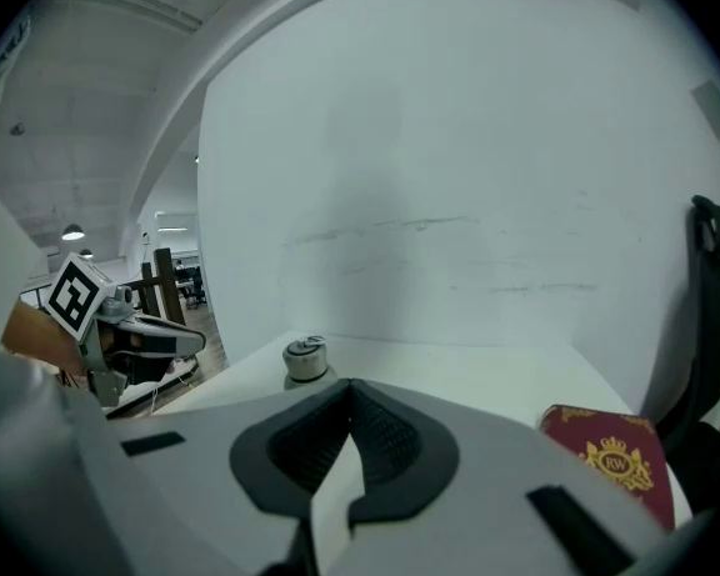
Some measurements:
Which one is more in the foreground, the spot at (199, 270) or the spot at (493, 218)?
spot at (493, 218)
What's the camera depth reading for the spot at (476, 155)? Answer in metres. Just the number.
0.318
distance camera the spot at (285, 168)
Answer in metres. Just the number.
0.491
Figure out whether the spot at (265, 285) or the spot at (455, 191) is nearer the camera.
spot at (455, 191)
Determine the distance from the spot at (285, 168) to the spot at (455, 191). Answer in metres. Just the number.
0.478
